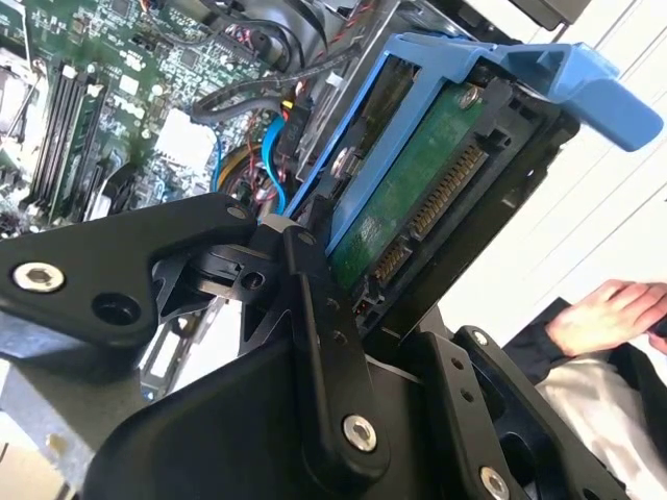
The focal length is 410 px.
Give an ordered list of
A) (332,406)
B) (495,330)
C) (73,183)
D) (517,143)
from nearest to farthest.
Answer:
1. (332,406)
2. (517,143)
3. (73,183)
4. (495,330)

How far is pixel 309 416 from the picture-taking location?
2.69 inches

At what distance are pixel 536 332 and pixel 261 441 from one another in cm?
67.0

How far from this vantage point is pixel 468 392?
0.297 feet

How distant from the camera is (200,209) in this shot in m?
0.10

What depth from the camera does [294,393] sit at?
0.07m

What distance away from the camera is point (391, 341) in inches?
4.43

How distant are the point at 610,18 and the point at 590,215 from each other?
186mm

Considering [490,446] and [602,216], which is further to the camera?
[602,216]

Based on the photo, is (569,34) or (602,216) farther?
(602,216)

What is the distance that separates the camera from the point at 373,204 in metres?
0.12

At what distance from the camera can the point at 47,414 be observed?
0.200 feet

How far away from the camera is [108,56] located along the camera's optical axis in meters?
0.33

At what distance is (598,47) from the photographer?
0.35 meters

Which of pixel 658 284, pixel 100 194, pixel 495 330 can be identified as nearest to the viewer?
pixel 100 194

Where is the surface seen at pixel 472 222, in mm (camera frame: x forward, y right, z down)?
(96, 33, -6)

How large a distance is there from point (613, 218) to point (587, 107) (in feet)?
1.43

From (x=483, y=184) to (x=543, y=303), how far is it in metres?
0.47

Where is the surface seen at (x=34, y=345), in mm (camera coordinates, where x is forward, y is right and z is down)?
(62, -45, 15)

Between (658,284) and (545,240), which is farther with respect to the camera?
(658,284)

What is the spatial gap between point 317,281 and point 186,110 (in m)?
0.31

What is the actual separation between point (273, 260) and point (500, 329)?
476mm

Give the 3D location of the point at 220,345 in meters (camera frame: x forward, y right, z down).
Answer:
(0.304, -0.082, 0.072)
